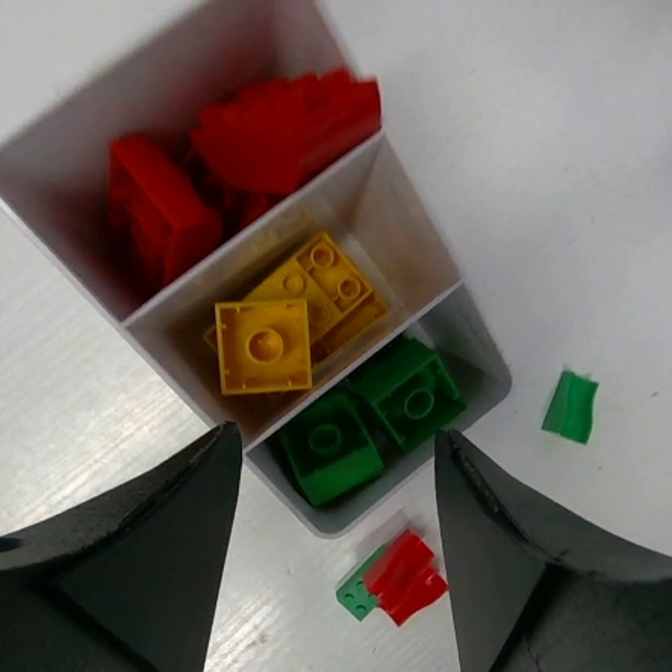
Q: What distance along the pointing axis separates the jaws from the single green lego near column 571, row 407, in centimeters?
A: 8.7 cm
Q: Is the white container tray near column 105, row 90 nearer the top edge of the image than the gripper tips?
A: Yes
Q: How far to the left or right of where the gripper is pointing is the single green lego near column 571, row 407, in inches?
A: Right: 4.2 in
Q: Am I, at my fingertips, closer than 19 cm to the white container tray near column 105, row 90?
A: Yes
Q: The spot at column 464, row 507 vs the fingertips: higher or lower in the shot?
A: Lower
